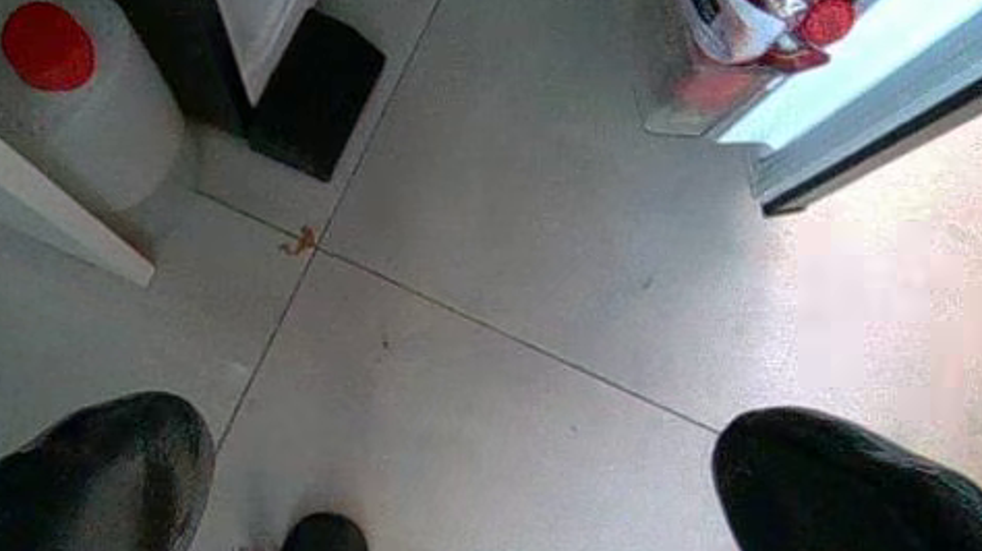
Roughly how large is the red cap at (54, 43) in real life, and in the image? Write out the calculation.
True size ~ 4.3 cm
Opposite edges: (20, 78), (77, 21)
Size in the image = sqrt((77 - 20)**2 + (78 - 21)**2) = 81 px
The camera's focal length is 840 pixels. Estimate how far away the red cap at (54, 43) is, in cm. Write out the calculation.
Distance = focal length * true size / size in the image = 840 * 4.3 / 81 = 44.6 cm
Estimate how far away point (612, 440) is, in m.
0.65
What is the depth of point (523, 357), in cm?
65.0
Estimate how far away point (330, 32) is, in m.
0.63
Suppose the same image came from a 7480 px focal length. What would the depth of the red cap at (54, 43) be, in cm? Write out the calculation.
Distance = focal length * true size / size in the image = 7480 * 4.3 / 81 = 397.1 cm
